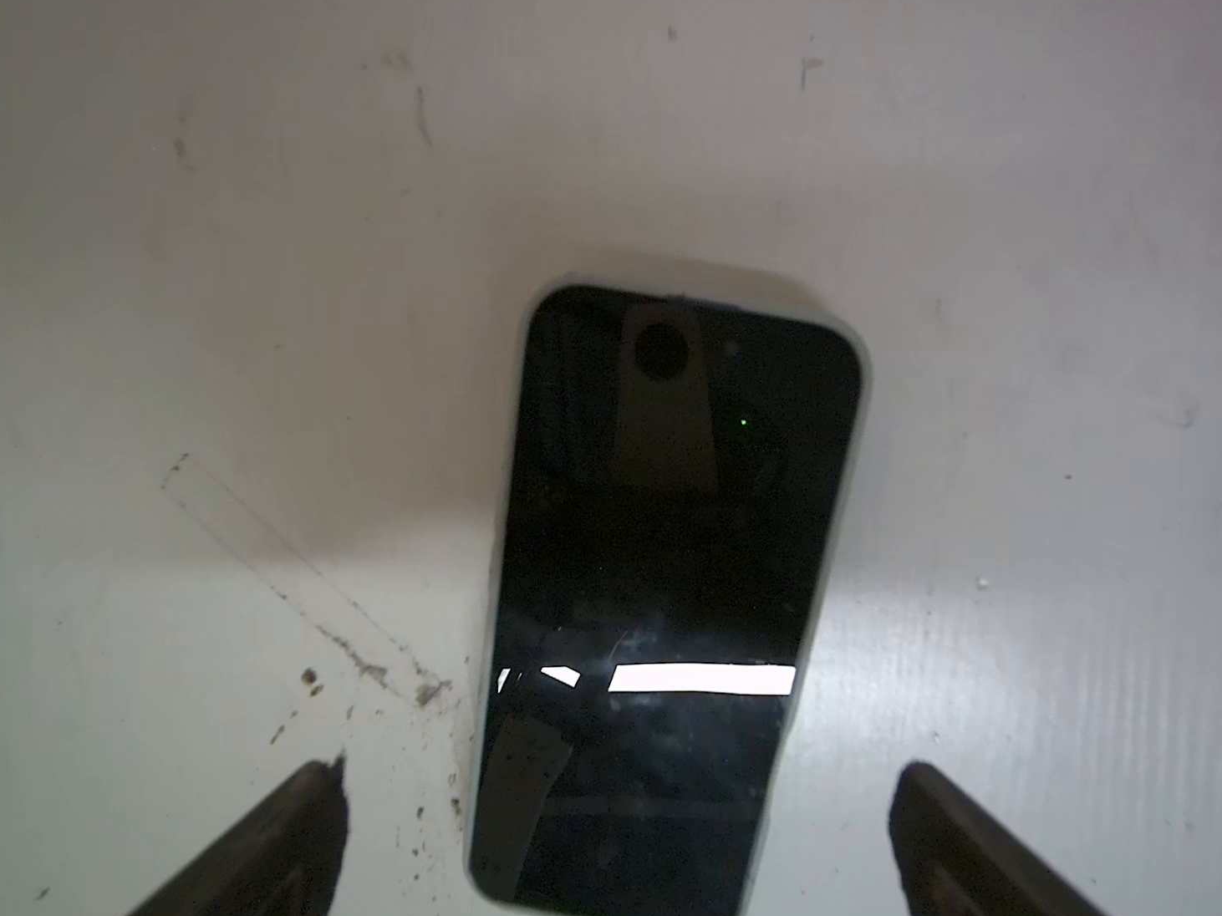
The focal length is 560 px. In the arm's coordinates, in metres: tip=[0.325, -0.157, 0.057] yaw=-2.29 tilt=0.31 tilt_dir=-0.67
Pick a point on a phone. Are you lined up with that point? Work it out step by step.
Phone: pixel (684, 424)
Going straight down, the gripper lands at: (621, 672)
Error right in the image ≈ 0.013 m
Error up in the image ≈ 0.057 m
Image right, in the arm's axes = (cos(yaw), sin(yaw)) = (cos(-2.29), sin(-2.29)) = (-0.659, -0.752)
Image up, in the arm's axes = (-sin(yaw), cos(yaw)) = (0.752, -0.659)
Move = error right * image right + error up * image up = 0.013 * (-0.659, -0.752) + 0.057 * (0.752, -0.659) = (0.034, -0.047) m
Goal = tip + move = (0.325, -0.157) + (0.034, -0.047) = (0.359, -0.204) m
Distance to move = sqrt(0.034^2 + (-0.047)^2) = 0.058 m
Lined up (within 0.02 m)? 0.058 >= 0.02, so no
